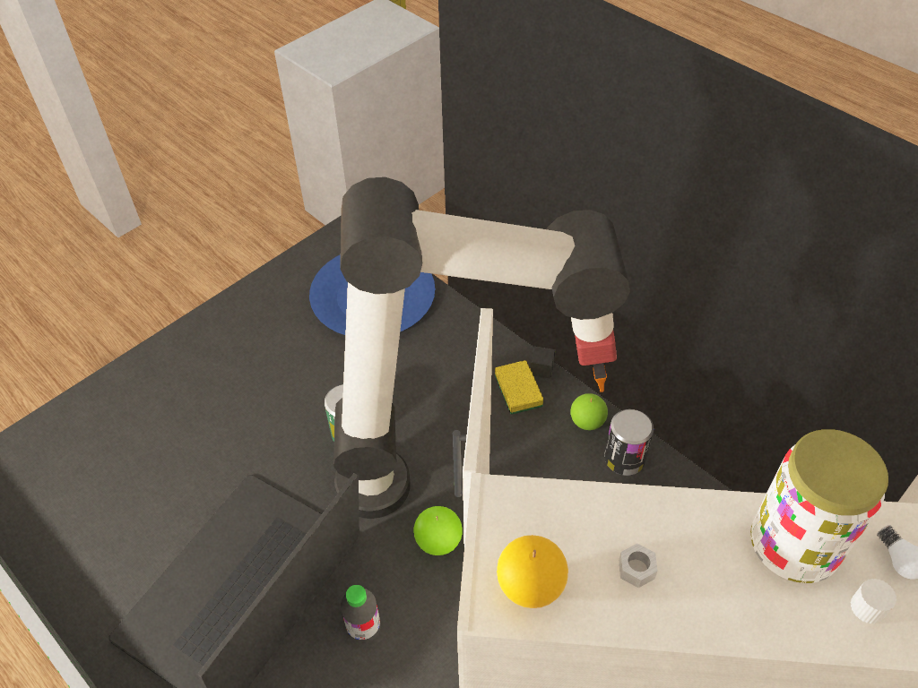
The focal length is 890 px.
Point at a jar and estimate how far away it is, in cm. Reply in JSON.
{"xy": [818, 505], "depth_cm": 73.6}
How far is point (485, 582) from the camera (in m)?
0.83
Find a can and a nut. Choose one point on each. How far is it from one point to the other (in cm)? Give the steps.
Can: pixel (628, 442), depth ~ 153.3 cm
Nut: pixel (642, 556), depth ~ 84.0 cm
Offset across the image ~ 12.3 cm
Depth offset = 153.3 - 84.0 = 69.3 cm
Distance = sqrt(offset across the image**2 + depth offset**2) = sqrt(12.3**2 + 69.3**2) = 70.4 cm
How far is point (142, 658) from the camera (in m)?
1.40
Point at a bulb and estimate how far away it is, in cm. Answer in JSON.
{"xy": [900, 553], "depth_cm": 82.2}
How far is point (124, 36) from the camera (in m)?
3.74
